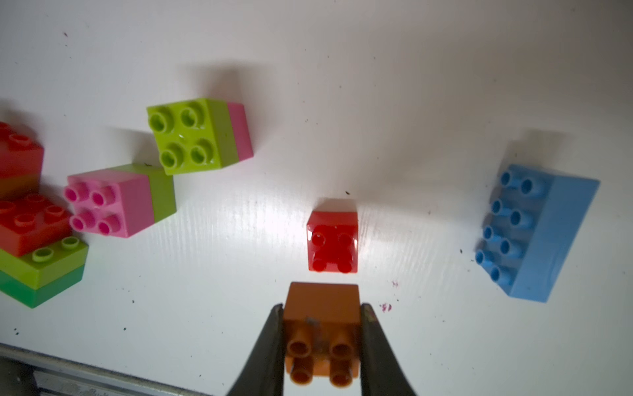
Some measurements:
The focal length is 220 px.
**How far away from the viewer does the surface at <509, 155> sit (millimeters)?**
132 millimeters

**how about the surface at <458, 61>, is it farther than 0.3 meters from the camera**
no

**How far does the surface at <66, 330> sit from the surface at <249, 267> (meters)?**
0.192 meters

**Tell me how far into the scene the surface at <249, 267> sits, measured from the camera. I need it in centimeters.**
16.8 centimeters

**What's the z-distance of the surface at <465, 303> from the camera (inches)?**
6.3 inches

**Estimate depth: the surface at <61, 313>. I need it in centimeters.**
19.7 centimeters

